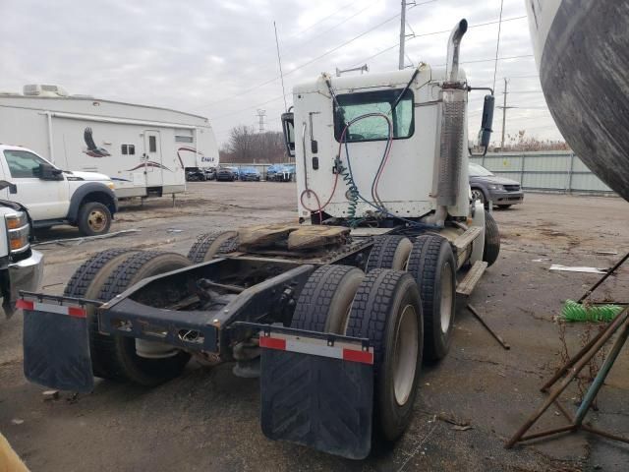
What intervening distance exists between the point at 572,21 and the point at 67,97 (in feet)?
48.2

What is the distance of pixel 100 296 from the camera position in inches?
133

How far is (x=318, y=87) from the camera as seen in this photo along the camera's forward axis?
5809 millimetres

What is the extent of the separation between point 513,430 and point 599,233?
10231mm

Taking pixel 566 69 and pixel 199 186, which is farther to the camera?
pixel 199 186

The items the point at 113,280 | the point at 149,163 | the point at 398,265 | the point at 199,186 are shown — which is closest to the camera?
the point at 113,280

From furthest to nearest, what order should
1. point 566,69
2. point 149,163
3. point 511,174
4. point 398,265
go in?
point 511,174
point 149,163
point 398,265
point 566,69

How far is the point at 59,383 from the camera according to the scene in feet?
10.4

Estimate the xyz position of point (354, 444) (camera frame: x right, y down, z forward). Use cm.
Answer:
(19, 102, 240)

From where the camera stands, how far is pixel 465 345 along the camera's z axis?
459 cm

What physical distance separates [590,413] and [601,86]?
231 centimetres

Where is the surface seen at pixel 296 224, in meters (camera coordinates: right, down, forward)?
(-0.19, -0.12, 5.04)

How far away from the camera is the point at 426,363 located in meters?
4.12

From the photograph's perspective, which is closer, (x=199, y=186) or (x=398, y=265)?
(x=398, y=265)

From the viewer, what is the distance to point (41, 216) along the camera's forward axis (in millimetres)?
10195

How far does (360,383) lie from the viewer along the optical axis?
2385 mm

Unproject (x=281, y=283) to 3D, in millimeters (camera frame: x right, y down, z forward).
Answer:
(-218, 316, 3266)

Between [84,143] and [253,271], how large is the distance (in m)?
12.5

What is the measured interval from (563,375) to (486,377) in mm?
559

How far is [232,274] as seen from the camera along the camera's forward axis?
13.6ft

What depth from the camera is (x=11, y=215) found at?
4.52 m

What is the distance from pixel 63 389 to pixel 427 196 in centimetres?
407

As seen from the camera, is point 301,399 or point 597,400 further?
point 597,400
